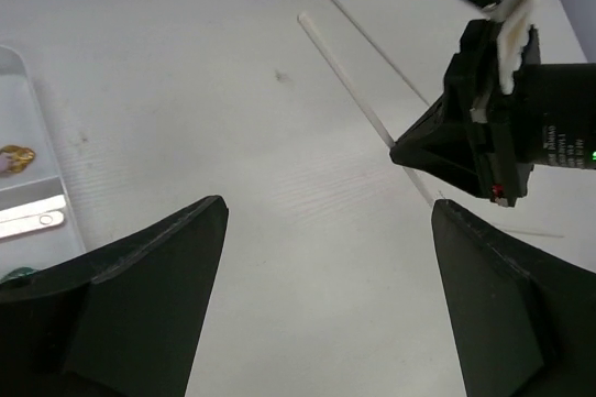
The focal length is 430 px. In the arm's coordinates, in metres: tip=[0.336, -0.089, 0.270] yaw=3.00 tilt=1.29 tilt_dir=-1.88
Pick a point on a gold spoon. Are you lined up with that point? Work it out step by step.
Gold spoon: pixel (14, 156)
Where the gripper would land if lowered straight down: (186, 272)
Gap right in the picture ~ -0.134 m
Gap up in the picture ~ 0.074 m
Picture right, in the arm's axes = (cos(yaw), sin(yaw)) = (cos(3.00), sin(3.00)) = (-0.990, 0.141)
Picture up, in the arm's axes = (-sin(yaw), cos(yaw)) = (-0.141, -0.990)
Move = gap right * picture right + gap up * picture up = -0.134 * (-0.990, 0.141) + 0.074 * (-0.141, -0.990) = (0.122, -0.092) m
New position = tip + move = (0.336, -0.089) + (0.122, -0.092) = (0.458, -0.181) m
Length of the move = sqrt(0.122**2 + (-0.092)**2) = 0.153 m
Lined up (within 0.02 m)? 0.153 >= 0.02, so no
